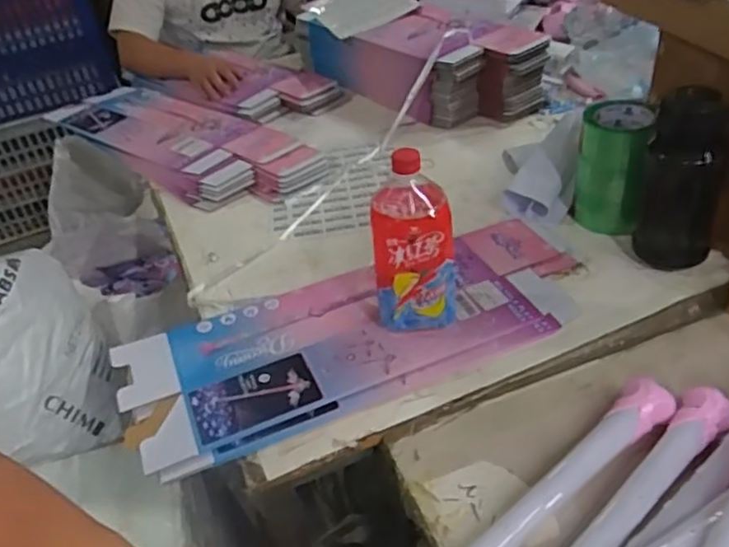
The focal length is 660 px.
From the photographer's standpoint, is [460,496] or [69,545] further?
[460,496]

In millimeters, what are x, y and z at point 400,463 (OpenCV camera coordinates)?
(37, 191, 659)

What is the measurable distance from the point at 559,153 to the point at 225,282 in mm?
560

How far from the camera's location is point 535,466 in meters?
0.649

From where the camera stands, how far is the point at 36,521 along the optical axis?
1.016ft

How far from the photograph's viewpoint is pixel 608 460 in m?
0.617

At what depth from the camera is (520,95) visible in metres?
1.247

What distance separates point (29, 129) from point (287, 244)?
189.6 cm

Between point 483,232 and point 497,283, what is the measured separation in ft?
0.391

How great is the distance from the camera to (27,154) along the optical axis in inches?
99.31

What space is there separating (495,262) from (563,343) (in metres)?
0.163

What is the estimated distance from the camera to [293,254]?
3.215 feet

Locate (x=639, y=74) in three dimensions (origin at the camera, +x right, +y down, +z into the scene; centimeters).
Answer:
(51.7, -37.4, 120.5)

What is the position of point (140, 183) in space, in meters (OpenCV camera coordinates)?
(-0.564, -0.228, 1.692)

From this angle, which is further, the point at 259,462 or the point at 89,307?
the point at 89,307

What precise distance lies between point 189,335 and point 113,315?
37.3cm

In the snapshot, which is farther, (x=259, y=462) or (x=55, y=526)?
(x=259, y=462)

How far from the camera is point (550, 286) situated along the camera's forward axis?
0.851m

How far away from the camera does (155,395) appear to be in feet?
2.443

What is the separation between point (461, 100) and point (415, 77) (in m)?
0.099

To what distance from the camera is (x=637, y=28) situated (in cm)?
140.4

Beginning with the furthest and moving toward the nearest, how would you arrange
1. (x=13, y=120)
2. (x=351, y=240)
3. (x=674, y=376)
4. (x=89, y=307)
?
(x=13, y=120), (x=89, y=307), (x=351, y=240), (x=674, y=376)

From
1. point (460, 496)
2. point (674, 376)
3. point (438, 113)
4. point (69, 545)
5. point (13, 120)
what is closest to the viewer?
point (69, 545)
